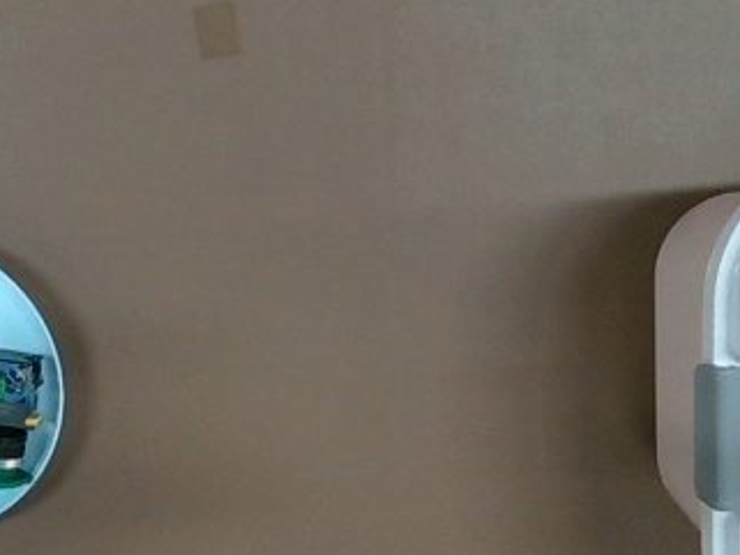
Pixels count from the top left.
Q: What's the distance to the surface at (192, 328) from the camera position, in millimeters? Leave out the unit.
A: 525
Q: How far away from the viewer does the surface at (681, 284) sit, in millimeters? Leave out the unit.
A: 454
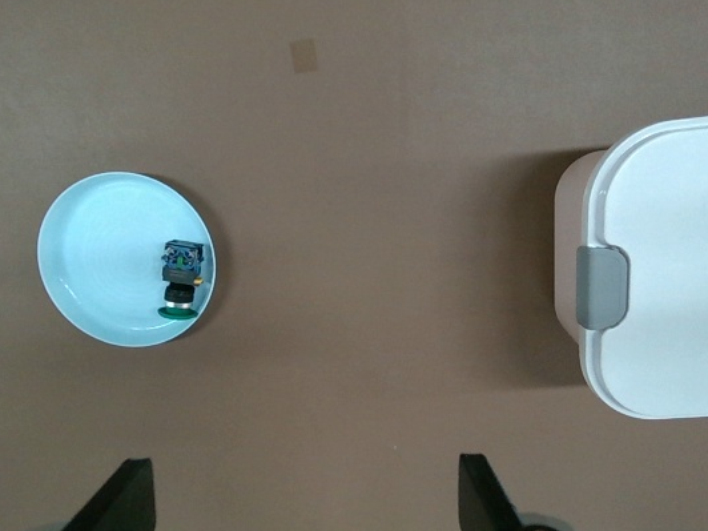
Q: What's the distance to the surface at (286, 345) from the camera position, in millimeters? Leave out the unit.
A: 564
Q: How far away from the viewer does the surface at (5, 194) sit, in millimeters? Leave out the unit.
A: 526
